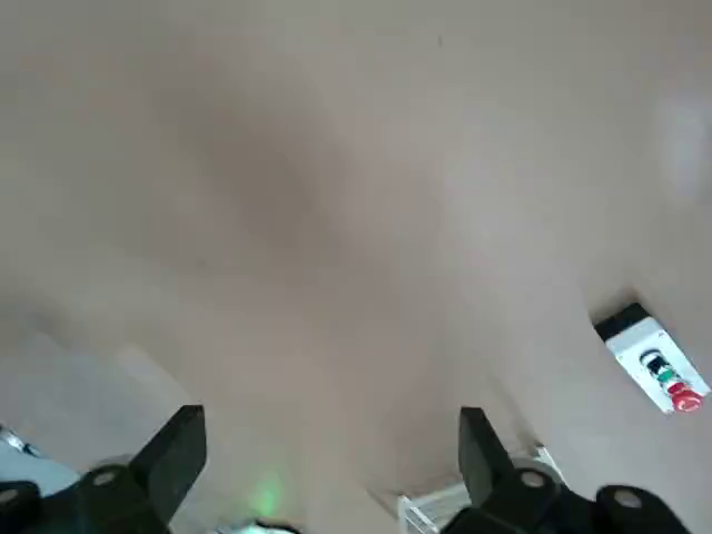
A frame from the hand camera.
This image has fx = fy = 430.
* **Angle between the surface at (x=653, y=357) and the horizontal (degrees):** 9
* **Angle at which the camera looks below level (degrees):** 60
